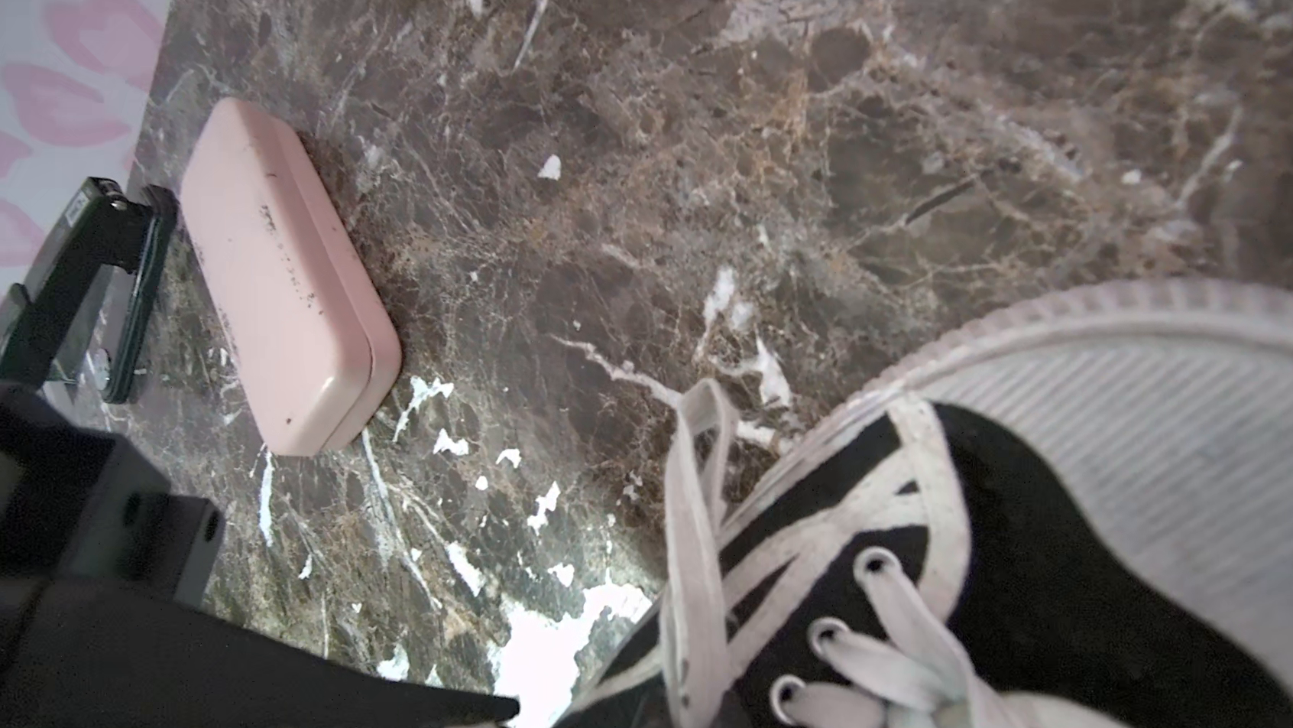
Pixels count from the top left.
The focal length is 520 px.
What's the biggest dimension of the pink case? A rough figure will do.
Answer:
The longest side of the pink case is approximately 0.16 meters.
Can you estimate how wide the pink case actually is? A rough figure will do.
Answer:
The pink case is approximately 0.07 meters in width.
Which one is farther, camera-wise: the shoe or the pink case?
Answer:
Between the shoe and the pink case, the more distant from the lens is the pink case.
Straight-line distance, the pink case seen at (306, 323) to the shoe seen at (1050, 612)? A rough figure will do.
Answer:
As the crow flies, the pink case seen at (306, 323) to the shoe seen at (1050, 612) is 0.26 meters.
